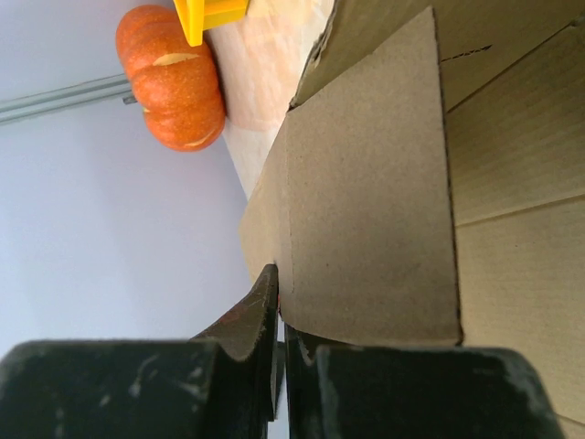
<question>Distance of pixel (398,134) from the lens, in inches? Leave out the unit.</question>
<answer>3.2</answer>
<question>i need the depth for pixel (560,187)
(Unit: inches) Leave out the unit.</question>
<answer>4.8</answer>
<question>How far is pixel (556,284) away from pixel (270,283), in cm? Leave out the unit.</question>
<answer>11.0</answer>
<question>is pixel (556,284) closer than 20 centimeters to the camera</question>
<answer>Yes.</answer>
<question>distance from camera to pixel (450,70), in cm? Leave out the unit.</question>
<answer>14.0</answer>
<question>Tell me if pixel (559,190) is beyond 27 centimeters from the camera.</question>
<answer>No.</answer>
